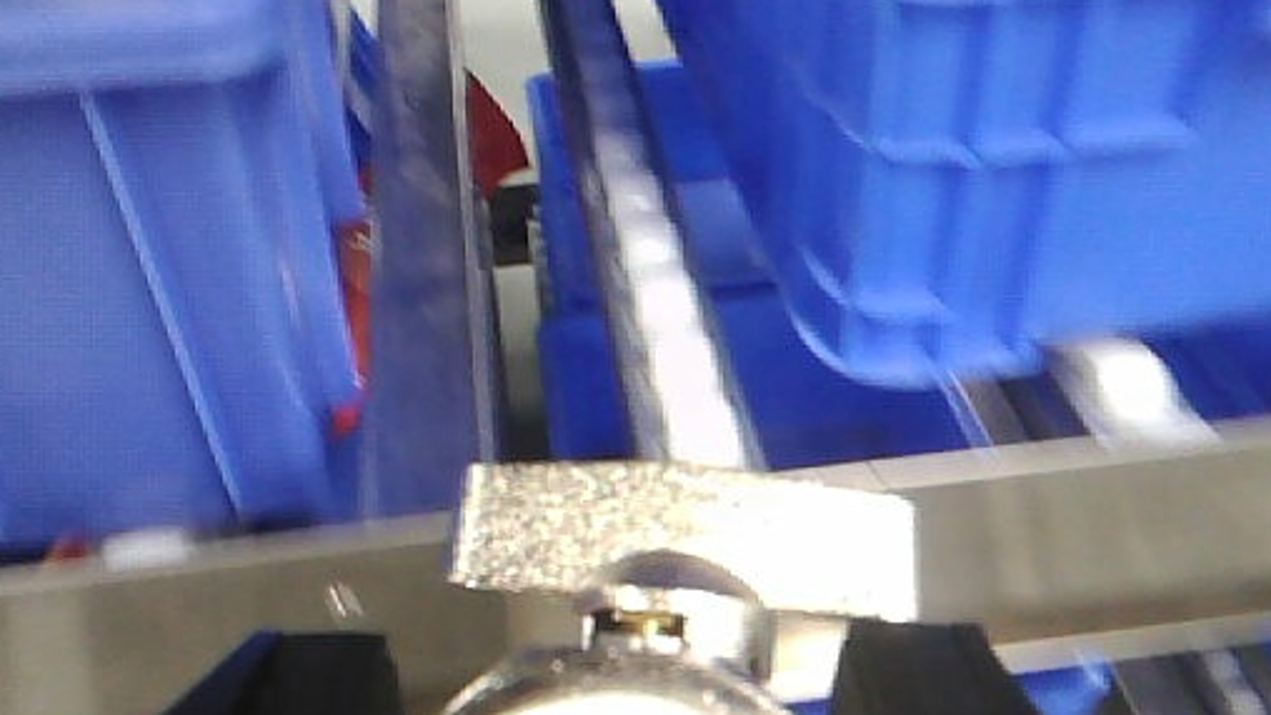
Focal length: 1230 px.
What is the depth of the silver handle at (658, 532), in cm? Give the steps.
Actual span ≈ 7.4 cm
Edges: (460, 517), (914, 552)
Span in pixels = √((914 − 460)² + (552 − 517)²) = 455 px
Distance from the camera = focal length × actual span ÷ span in pixels = 1230 × 7.4 ÷ 455 = 20.0 cm
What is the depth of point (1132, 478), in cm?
39.4
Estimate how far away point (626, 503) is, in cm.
18.5
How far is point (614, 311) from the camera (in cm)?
44.7
